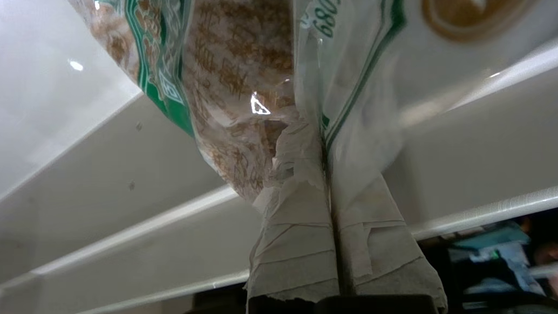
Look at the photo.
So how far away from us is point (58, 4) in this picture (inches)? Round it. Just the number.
11
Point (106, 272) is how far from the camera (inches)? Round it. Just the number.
13
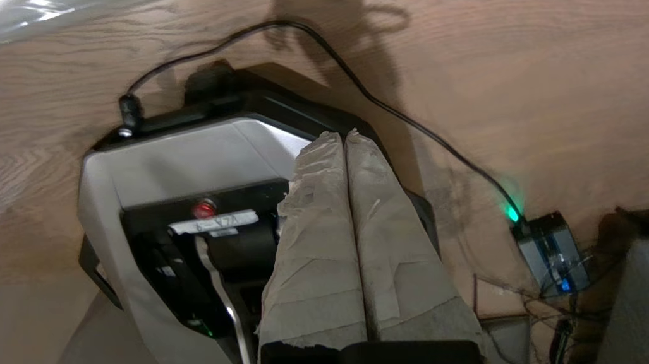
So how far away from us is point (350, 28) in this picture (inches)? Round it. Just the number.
25
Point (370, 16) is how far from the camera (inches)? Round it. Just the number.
25
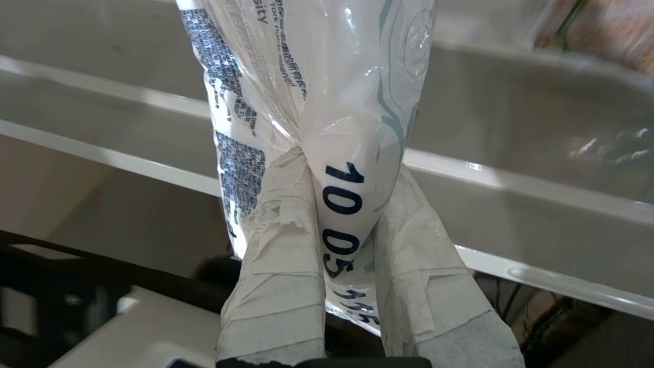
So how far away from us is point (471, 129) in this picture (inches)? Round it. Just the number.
12
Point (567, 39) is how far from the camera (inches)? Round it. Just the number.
13
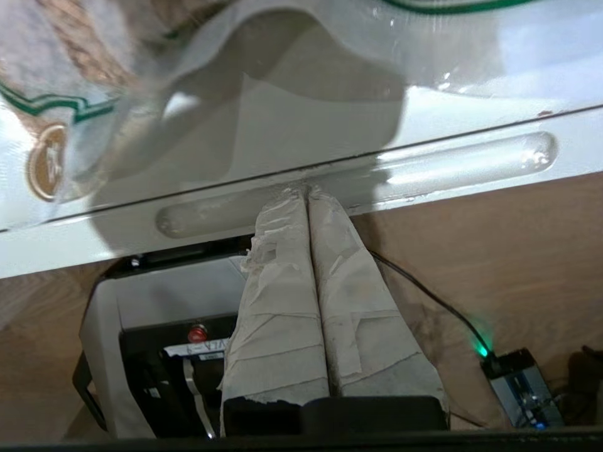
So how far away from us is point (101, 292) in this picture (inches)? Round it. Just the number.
23
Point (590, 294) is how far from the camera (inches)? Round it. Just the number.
32
